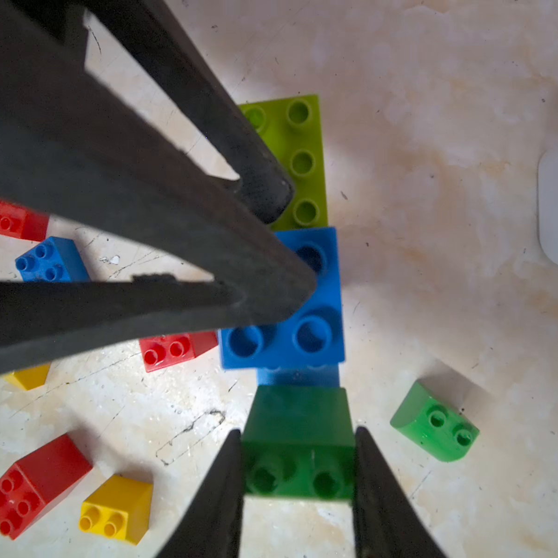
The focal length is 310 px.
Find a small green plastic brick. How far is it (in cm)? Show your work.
Position in the image: (426, 421)
Edge pixels: (419, 446), (449, 406)
Span in the image = √((449 − 419)² + (446 − 406)²) = 50 px
Real span ≈ 2.8 cm
Depth = focal length × real span / span in the image = 310 × 2.8 / 50 = 17.4 cm
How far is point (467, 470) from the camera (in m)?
0.20
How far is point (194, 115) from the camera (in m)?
0.08
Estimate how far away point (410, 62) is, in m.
0.21
